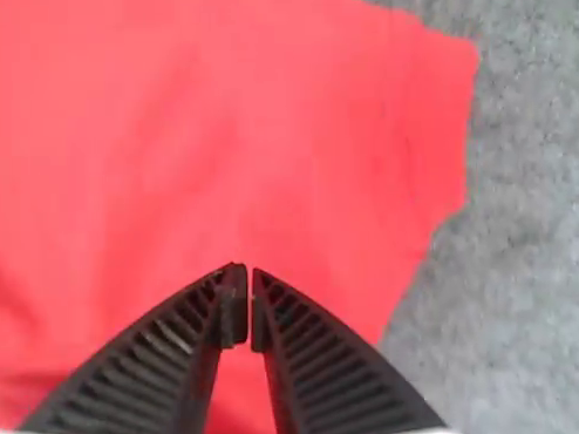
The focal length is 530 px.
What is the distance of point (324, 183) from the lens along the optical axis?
7.76 inches

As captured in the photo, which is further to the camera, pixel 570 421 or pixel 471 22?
pixel 570 421

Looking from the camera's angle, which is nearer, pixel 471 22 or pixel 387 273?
pixel 471 22

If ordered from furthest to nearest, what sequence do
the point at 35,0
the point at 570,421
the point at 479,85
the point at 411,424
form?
the point at 570,421 > the point at 479,85 > the point at 35,0 > the point at 411,424

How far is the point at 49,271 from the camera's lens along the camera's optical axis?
19.1 cm

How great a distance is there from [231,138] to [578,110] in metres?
0.130

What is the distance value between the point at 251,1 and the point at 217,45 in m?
0.018

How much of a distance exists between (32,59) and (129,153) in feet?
0.143

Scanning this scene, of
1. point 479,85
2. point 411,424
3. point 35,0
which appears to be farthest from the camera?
point 479,85

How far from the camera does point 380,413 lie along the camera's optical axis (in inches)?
3.39

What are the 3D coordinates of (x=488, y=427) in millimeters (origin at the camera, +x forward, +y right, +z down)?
(237, 87, 92)

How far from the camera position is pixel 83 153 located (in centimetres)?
18.6

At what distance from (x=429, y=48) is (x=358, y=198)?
0.060m

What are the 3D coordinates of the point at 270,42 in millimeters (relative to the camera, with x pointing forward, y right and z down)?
(180, -7, -60)

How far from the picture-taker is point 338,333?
0.105 m

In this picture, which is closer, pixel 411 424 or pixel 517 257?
pixel 411 424

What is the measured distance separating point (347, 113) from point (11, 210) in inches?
4.93

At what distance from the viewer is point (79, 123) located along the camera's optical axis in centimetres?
18.3

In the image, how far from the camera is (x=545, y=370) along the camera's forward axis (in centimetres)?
23.1

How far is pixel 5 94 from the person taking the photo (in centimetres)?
17.8

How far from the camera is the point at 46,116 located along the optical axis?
0.181 m

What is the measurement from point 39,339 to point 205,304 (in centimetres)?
11.0

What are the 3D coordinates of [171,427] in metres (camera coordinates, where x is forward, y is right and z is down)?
(0.082, -0.018, 0.032)
